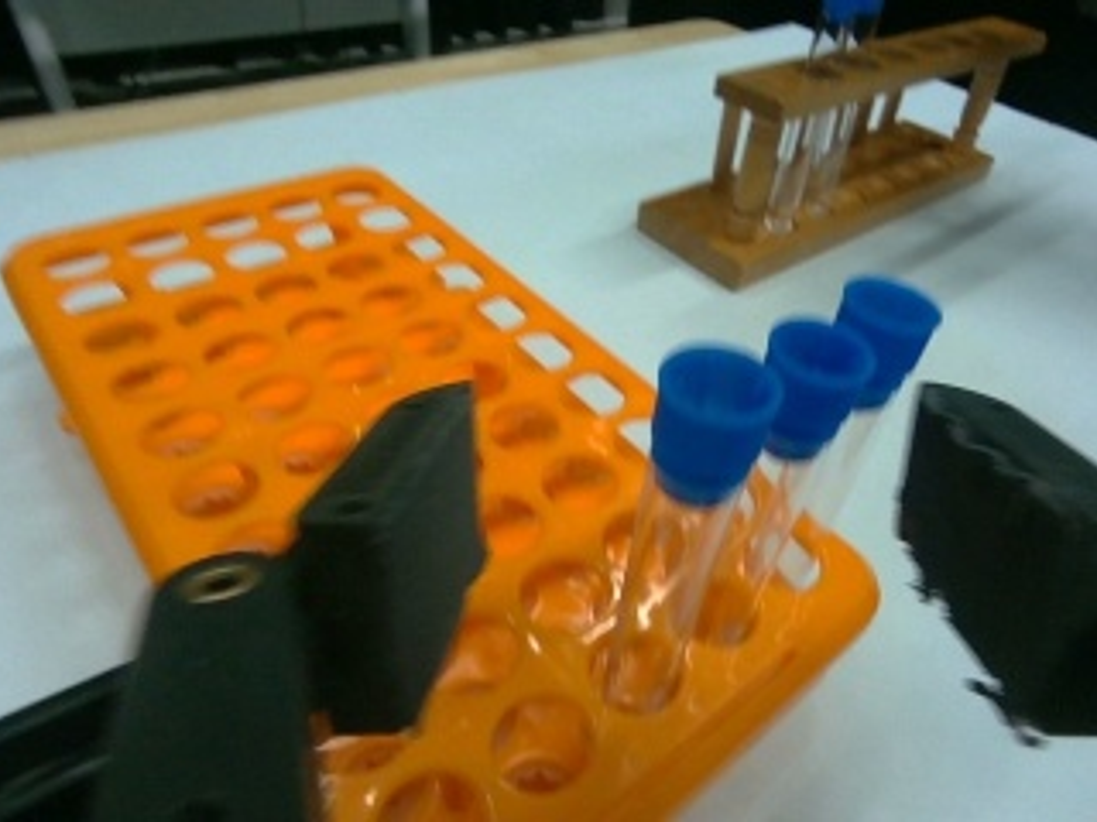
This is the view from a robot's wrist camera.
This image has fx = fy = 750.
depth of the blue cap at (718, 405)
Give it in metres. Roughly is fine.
0.10m.
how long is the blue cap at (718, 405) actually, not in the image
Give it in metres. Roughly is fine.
0.02m.
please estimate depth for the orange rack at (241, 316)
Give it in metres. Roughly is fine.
0.21m.
